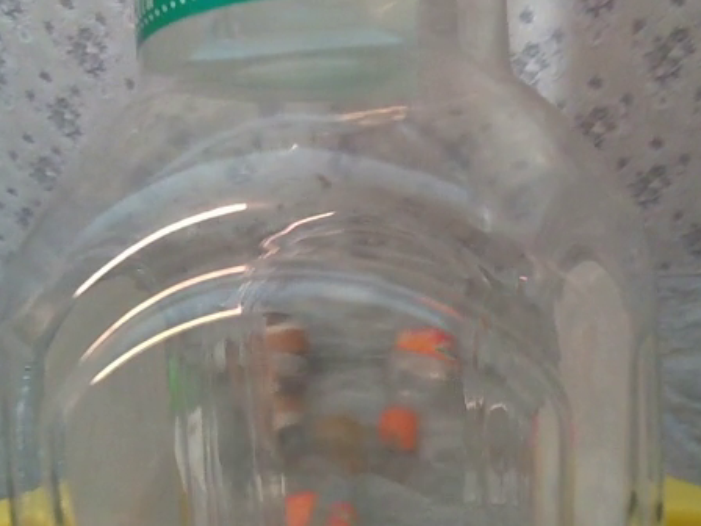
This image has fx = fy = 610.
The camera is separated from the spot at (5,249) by 30.5 in.
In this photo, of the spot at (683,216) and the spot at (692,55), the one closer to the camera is the spot at (692,55).
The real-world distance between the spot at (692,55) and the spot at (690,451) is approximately 12.6 in.
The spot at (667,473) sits 18.4 in from the camera.
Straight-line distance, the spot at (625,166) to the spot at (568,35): 5.6 in.
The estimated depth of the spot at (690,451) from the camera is 18.8 in.
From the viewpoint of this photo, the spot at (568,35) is 19.8 in away.
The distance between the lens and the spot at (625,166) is 22.5 in.
